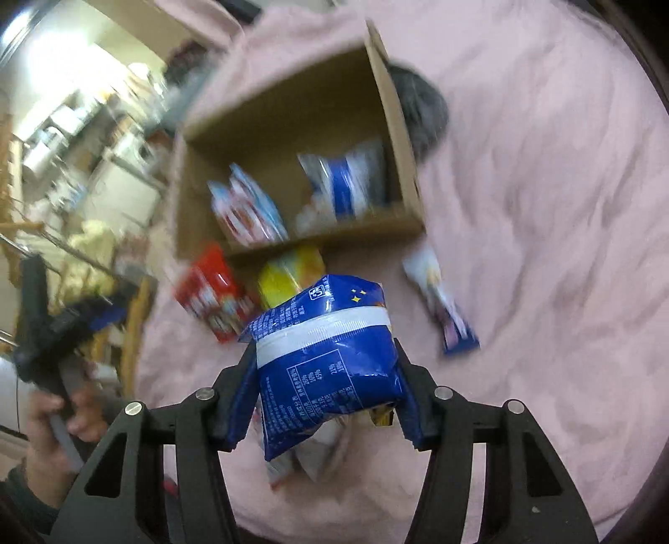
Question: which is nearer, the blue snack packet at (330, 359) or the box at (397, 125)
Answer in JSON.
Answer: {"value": "blue snack packet"}

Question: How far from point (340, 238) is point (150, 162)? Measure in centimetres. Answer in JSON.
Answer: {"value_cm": 102.0}

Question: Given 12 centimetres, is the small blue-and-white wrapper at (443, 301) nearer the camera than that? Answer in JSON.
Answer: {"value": false}

